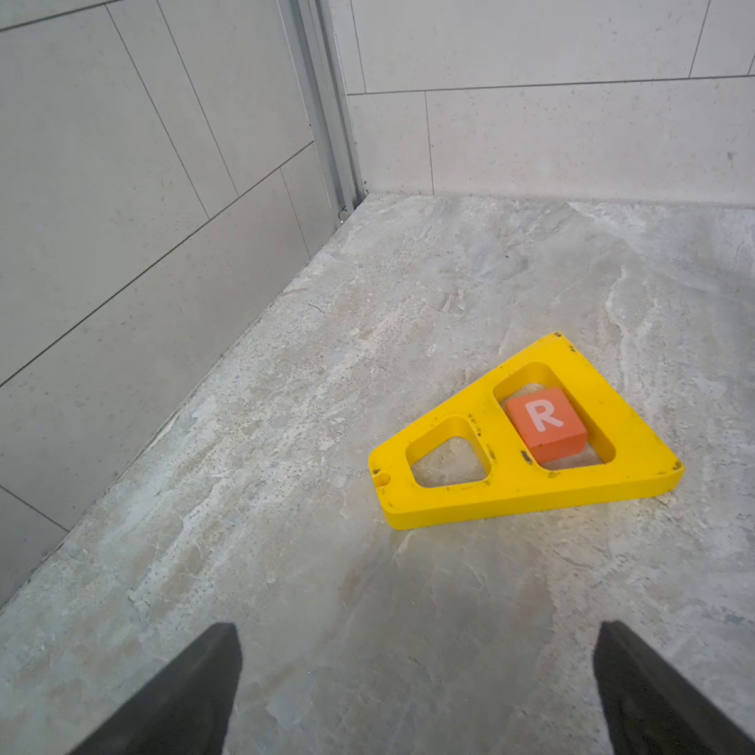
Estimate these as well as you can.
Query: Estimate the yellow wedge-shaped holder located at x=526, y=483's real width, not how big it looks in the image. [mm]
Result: 79 millimetres
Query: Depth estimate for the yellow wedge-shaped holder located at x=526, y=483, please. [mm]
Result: 180 millimetres
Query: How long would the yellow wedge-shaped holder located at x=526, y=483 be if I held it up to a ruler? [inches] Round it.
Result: 5 inches
